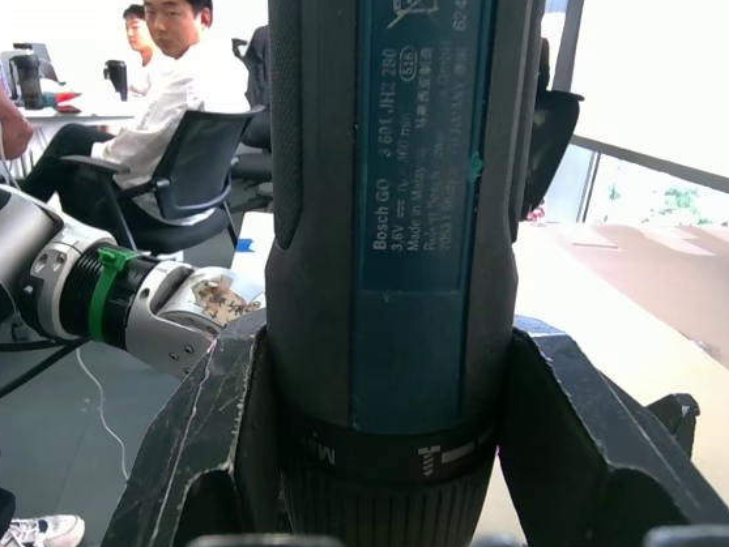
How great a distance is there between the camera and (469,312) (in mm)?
69

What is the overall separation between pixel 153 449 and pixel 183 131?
5.038 feet

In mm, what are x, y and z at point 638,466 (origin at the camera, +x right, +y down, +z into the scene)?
(30, 21, 57)

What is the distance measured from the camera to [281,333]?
2.92 inches

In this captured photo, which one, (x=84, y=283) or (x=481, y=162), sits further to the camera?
(x=84, y=283)

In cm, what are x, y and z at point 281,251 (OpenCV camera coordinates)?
(-1.1, -0.3, 7.1)

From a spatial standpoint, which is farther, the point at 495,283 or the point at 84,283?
the point at 84,283

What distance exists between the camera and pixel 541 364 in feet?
0.23

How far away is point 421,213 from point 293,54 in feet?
0.08

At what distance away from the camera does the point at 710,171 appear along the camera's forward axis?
3.568 ft

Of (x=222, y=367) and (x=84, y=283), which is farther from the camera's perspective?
(x=84, y=283)

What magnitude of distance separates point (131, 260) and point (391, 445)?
239mm

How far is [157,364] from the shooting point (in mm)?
265

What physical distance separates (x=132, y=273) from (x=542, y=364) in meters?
0.24

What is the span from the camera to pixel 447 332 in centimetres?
6.9

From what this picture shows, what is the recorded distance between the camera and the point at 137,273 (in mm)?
268

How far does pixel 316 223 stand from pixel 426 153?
0.053ft

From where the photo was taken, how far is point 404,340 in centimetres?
6.8

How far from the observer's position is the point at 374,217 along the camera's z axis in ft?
0.21

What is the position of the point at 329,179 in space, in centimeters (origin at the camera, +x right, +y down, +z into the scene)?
(-0.4, -1.2, 6.4)
